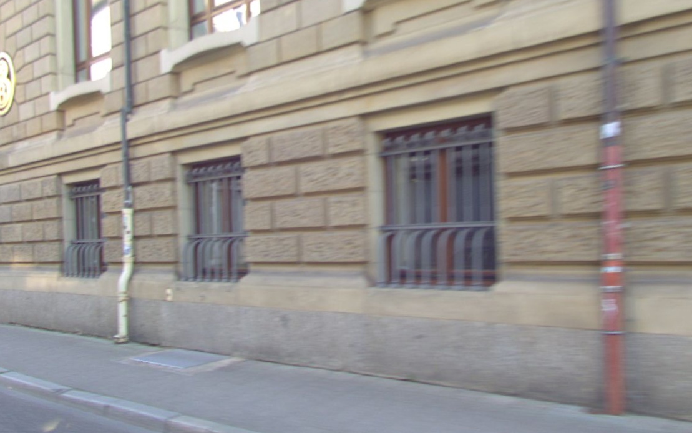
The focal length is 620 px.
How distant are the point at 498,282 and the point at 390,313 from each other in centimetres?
113

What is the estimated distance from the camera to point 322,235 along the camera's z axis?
7.01 meters

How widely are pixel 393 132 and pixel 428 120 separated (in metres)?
0.61

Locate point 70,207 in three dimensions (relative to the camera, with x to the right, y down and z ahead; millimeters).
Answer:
(-4946, -154, 11217)

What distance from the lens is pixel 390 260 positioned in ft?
22.2

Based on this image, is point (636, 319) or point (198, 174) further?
point (198, 174)

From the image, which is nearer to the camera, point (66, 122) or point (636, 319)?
point (636, 319)

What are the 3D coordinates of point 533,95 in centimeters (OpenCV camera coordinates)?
(163, -102, 547)

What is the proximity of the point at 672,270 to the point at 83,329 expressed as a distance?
29.8 feet

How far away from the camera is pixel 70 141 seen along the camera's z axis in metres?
10.6

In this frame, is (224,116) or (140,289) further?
(140,289)

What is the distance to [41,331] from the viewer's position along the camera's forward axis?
10.9 meters

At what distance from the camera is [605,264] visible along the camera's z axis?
5.08 metres

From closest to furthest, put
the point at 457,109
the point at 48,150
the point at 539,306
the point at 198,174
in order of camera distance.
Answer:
the point at 539,306 → the point at 457,109 → the point at 198,174 → the point at 48,150

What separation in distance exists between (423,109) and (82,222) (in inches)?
288

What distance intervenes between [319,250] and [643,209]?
343 cm

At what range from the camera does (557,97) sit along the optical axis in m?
5.33

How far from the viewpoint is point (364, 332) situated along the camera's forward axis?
6498 mm

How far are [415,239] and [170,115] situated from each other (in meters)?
4.25

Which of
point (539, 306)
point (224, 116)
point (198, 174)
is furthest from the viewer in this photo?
point (198, 174)

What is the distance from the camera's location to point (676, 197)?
186 inches

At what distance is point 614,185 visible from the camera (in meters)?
4.97

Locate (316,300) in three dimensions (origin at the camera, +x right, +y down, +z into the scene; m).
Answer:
(-0.34, 0.92, 6.96)
